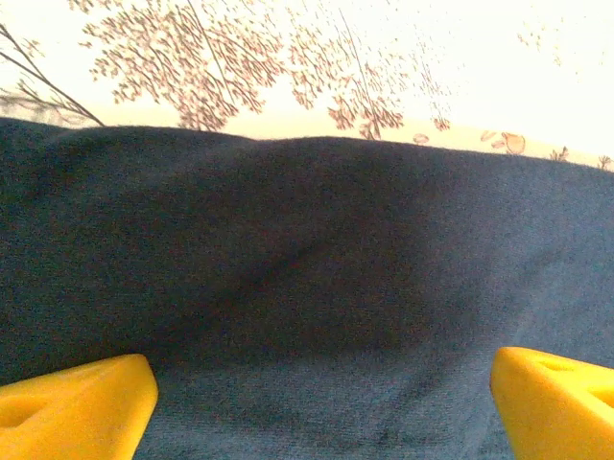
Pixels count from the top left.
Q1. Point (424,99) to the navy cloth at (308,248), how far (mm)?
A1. approximately 64mm

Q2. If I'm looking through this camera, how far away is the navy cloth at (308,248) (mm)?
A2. approximately 103mm

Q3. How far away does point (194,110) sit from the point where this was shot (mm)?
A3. approximately 98mm

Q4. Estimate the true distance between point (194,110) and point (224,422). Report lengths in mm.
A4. approximately 82mm

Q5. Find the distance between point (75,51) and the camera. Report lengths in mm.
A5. approximately 89mm

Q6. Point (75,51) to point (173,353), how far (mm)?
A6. approximately 78mm

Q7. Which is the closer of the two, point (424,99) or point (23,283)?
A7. point (23,283)

